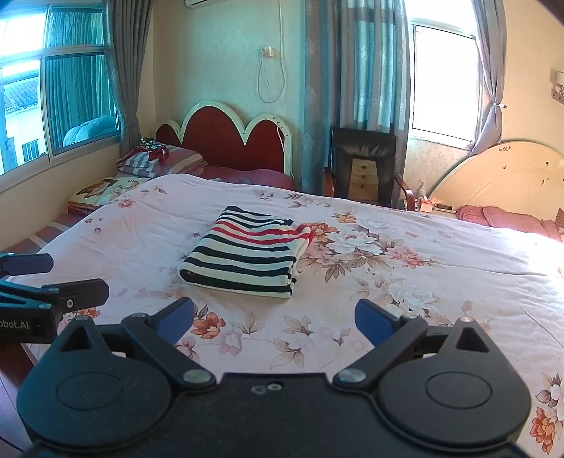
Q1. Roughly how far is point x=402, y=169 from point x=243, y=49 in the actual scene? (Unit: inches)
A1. about 62.5 in

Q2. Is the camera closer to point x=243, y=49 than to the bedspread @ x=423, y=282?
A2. nope

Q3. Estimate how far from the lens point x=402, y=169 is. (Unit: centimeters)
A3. about 166.8 cm

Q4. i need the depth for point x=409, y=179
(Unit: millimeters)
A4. about 1831 mm

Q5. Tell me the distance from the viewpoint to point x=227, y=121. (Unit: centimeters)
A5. about 204.0 cm

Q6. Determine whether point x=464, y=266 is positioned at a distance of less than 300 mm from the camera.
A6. nope

